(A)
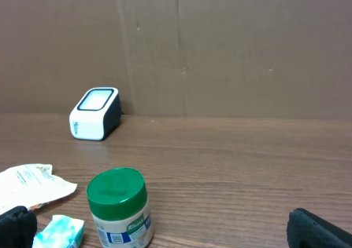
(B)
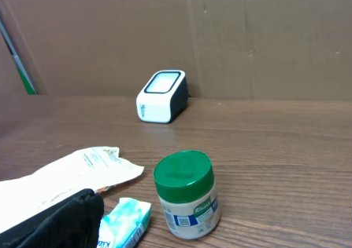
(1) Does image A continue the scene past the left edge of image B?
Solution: No.
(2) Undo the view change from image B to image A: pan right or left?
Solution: Left.
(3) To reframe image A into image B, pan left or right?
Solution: Left.
